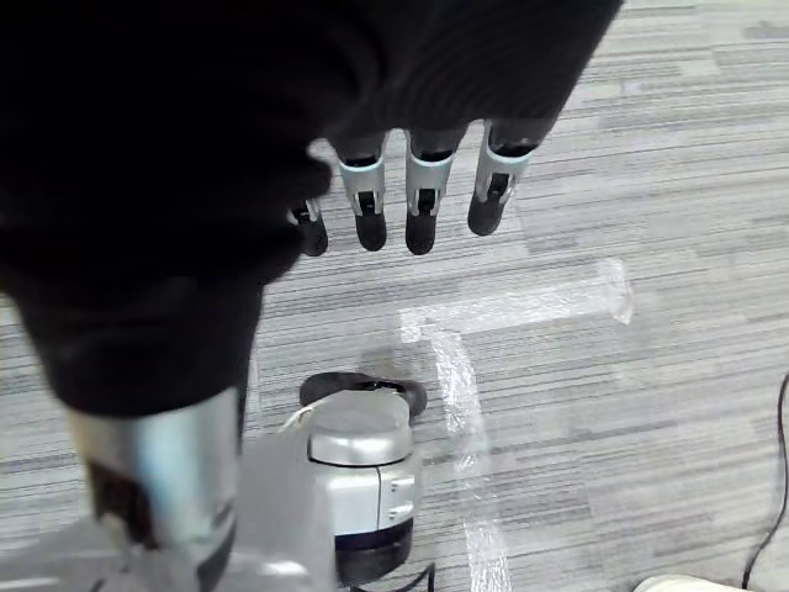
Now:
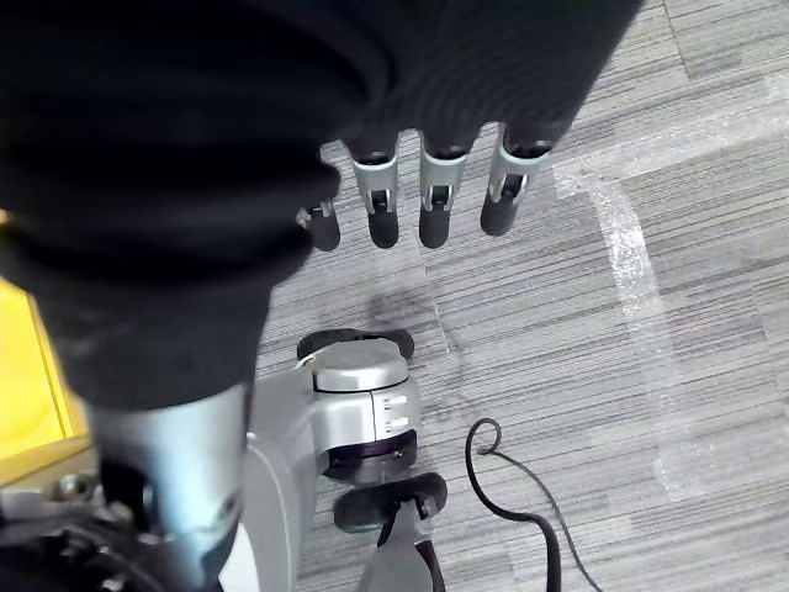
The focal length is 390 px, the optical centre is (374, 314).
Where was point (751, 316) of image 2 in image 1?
[577, 489]
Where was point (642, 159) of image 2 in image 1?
[482, 318]
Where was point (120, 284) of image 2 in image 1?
on the gripper
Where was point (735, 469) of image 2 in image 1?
out of view
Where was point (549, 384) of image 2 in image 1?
hidden
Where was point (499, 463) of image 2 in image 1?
out of view
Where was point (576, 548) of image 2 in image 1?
out of view
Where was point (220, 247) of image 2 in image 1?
on the gripper
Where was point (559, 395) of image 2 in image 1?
hidden
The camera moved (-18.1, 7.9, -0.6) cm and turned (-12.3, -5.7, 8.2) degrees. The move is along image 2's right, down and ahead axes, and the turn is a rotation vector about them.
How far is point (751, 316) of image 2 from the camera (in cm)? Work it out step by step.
Match in image 1: (577, 489)
Lens distortion: small
With the camera's turn undone = (577, 489) rotated by (12.3, 5.7, -8.2) degrees = (632, 371)
Shift in x = 632 - 751 = -119 px
Pixels from centre = 632 - 374 = 258 px
Depth = (focal length * move right - pixels from centre * move ahead) / shift = (390 * (-18.1) - 258 * (-0.6)) / (-119) = (-7059 - (-154.8)) / (-119) = -6904.2 / (-119) = 58.0 cm
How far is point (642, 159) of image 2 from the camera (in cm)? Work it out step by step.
Match in image 1: (482, 318)
Lens distortion: small
With the camera's turn undone = (482, 318) rotated by (12.3, 5.7, -8.2) degrees = (522, 213)
Shift in x = 522 - 642 = -120 px
Pixels from centre = 522 - 374 = 148 px
Depth = (focal length * move right - pixels from centre * move ahead) / shift = (390 * (-18.1) - 148 * (-0.6)) / (-120) = (-7059 - (-88.8)) / (-120) = -6970.2 / (-120) = 58.1 cm
